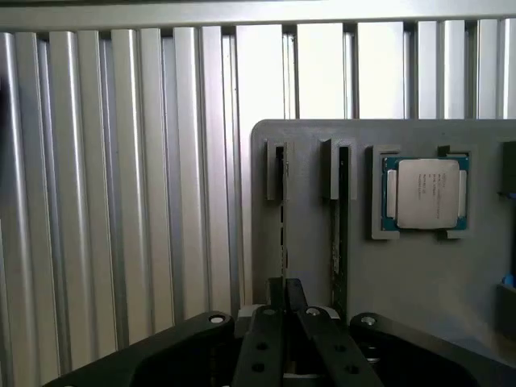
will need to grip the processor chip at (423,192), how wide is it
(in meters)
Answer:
0.051 m
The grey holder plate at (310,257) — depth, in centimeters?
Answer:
20.5 cm
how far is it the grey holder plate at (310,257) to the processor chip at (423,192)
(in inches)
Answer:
3.1 in
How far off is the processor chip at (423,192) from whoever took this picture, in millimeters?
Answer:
189 mm
